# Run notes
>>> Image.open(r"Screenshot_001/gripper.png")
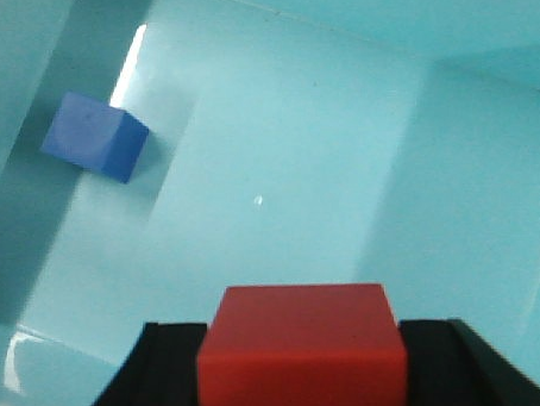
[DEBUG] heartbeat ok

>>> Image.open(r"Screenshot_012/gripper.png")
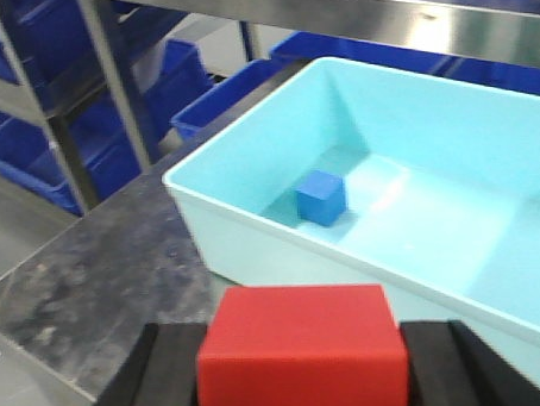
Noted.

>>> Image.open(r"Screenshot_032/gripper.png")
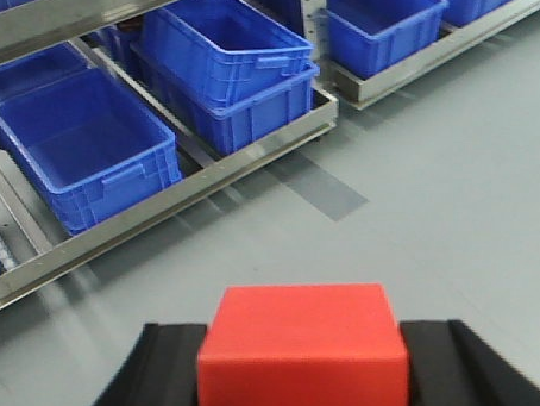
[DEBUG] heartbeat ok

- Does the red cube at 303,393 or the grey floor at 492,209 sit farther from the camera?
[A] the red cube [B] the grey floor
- [B] the grey floor
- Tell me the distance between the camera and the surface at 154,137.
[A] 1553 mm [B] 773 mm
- [A] 1553 mm
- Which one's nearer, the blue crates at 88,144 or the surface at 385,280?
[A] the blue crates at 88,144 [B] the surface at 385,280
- [B] the surface at 385,280
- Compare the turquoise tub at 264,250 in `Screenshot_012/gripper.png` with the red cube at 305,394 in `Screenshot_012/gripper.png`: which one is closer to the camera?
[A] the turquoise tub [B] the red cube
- [B] the red cube
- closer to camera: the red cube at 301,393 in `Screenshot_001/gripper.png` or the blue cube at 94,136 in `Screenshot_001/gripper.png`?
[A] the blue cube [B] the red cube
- [B] the red cube
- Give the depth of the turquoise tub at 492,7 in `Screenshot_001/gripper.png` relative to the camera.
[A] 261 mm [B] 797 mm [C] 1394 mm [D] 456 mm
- [A] 261 mm
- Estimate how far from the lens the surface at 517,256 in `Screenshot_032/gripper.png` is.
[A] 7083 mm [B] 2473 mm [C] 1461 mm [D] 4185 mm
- [C] 1461 mm
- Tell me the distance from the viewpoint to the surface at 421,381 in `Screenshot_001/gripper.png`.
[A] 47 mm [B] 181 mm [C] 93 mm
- [C] 93 mm
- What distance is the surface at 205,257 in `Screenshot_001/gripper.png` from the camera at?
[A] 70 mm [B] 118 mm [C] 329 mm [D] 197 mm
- [C] 329 mm
